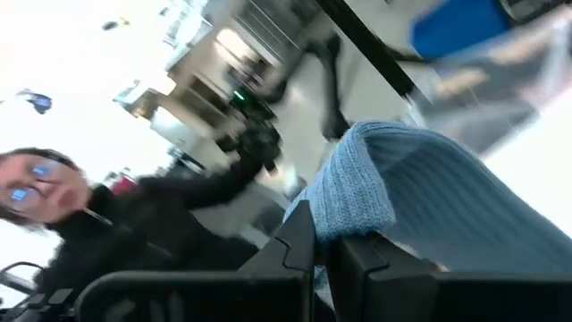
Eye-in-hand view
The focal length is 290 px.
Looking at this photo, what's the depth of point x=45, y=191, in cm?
Maybe 58.3 centimeters.
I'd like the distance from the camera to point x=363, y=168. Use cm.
That's 9.0 centimeters.
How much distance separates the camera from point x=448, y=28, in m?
2.091 meters.
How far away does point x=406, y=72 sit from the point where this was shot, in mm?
About 705 millimeters.
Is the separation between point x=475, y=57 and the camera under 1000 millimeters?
yep
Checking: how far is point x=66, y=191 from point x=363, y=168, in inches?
28.0 inches
